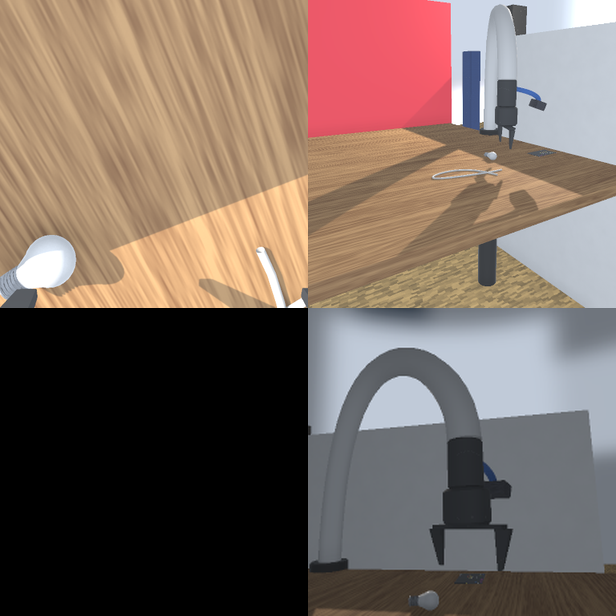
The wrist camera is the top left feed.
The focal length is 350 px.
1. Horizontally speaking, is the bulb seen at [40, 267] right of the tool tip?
No.
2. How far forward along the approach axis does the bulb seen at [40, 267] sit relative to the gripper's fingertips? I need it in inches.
1.3
